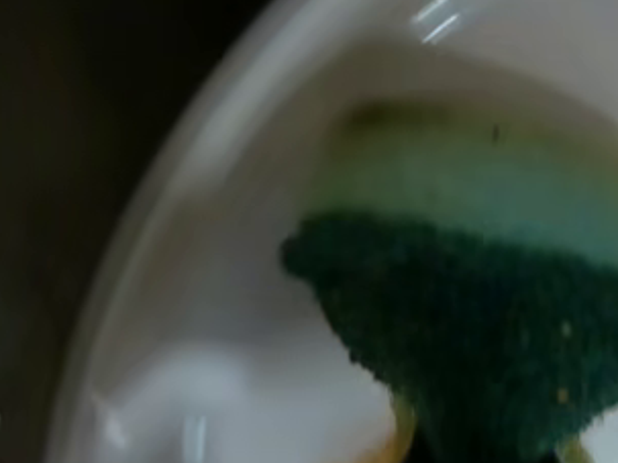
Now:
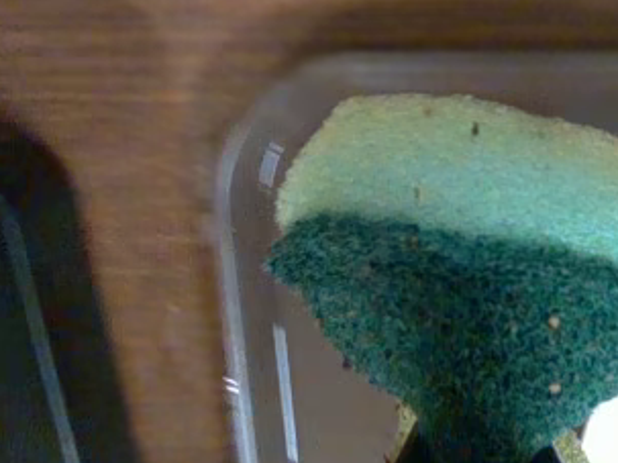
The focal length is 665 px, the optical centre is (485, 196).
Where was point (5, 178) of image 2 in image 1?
out of view
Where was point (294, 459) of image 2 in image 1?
out of view
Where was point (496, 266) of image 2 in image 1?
moved
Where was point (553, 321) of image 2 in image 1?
moved
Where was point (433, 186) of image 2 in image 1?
moved
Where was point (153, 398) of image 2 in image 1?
out of view
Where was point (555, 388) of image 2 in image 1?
moved
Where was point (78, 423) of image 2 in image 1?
out of view
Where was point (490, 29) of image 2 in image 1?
out of view
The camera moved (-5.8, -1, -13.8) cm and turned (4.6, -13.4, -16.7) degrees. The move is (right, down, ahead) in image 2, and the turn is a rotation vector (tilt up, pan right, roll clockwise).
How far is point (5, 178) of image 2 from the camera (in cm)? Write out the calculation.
In image 1: out of view, so can't triangulate
Depth by eye: about 22.2 cm
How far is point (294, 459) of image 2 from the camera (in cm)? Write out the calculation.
In image 1: out of view, so can't triangulate
Depth by eye: about 25.0 cm
